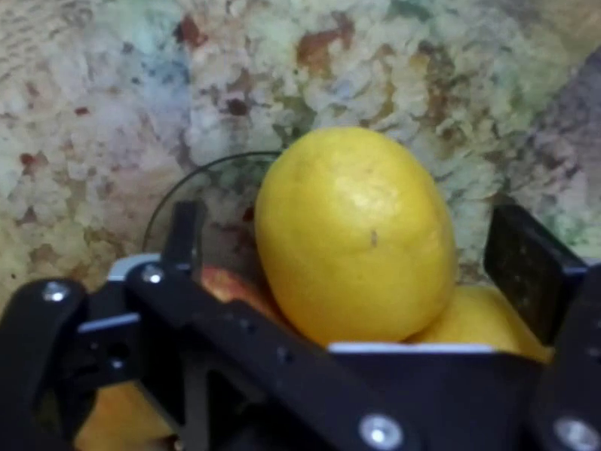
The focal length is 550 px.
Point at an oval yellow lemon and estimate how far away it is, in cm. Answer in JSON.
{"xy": [354, 233], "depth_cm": 15.0}
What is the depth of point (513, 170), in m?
0.19
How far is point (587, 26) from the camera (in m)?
0.17
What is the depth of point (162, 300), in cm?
10.7
